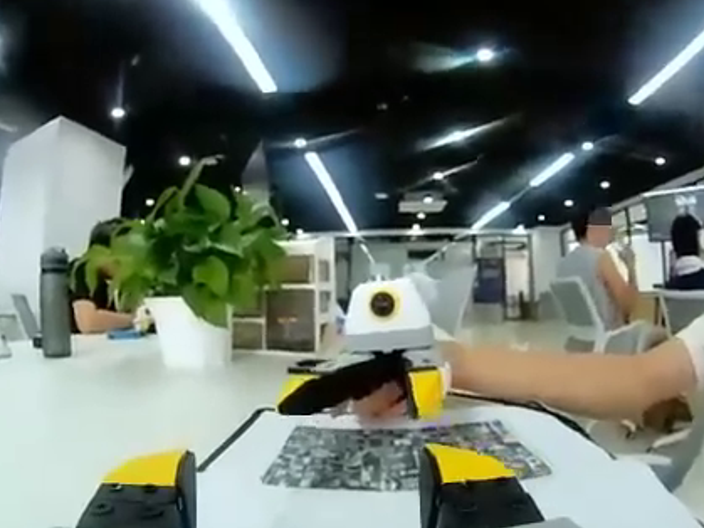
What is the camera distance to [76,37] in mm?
1885

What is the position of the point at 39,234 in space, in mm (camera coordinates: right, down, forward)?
(-2711, -325, 2234)

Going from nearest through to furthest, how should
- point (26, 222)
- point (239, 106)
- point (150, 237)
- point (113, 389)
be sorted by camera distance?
point (113, 389) → point (150, 237) → point (26, 222) → point (239, 106)

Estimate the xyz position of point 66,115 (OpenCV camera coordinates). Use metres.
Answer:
(-3.038, -1.743, 2.728)

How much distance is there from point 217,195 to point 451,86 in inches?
135.14

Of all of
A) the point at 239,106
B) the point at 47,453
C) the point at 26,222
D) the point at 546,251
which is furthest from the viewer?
the point at 546,251

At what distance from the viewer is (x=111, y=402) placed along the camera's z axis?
33.7cm

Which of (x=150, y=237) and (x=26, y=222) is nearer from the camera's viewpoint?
(x=150, y=237)

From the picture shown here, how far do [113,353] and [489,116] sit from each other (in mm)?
4271

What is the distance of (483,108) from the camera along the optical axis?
3604 mm

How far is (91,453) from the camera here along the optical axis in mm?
203

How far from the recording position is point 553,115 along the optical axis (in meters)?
3.53

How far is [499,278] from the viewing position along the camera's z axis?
17.599 feet

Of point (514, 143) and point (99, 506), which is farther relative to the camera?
point (514, 143)

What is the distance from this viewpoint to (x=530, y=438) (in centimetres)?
25.0

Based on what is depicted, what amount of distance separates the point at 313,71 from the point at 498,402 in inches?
132.06

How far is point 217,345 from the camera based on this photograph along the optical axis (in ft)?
1.91

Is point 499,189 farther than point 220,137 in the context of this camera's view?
Yes

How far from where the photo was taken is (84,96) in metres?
2.62

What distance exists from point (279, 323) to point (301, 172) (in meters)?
4.57

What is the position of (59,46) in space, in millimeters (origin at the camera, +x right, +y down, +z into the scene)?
(-2417, -2007, 1867)

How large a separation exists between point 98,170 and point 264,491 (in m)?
3.90

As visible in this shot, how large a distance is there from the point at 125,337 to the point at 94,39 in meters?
2.86
